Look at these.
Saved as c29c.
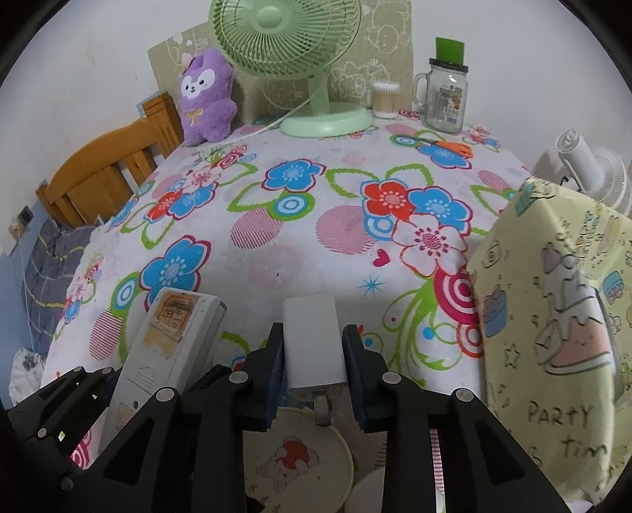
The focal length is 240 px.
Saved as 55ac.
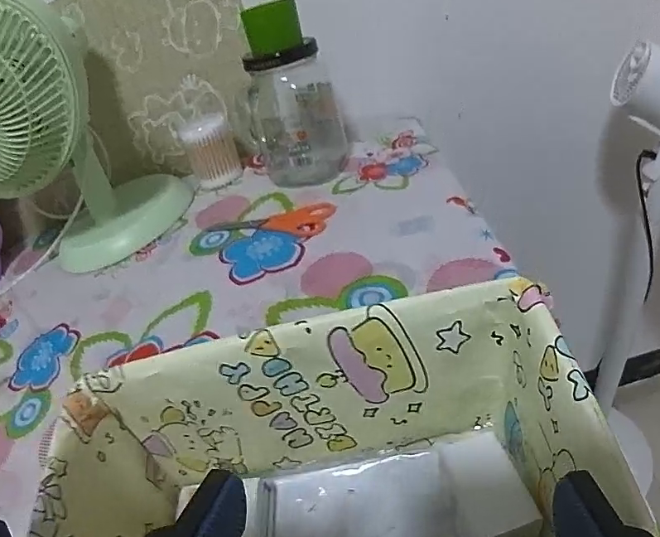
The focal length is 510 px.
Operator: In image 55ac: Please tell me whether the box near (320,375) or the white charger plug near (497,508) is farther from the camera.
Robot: Looks like the box.
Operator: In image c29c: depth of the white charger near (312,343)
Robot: Close to 10.1 cm.
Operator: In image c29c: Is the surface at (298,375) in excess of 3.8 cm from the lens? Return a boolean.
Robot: true
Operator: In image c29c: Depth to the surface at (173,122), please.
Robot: Estimated at 44.3 cm.
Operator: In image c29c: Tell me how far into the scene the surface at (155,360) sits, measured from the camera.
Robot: 9.5 cm, roughly.
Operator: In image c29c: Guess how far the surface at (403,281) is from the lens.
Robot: Roughly 17.5 cm from the viewpoint.
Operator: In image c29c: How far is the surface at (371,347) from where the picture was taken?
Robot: That's 14.9 cm.
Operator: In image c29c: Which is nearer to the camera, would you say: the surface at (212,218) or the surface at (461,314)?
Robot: Looks like the surface at (461,314).
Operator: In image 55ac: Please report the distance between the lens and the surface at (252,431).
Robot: Somewhere near 21.1 cm.
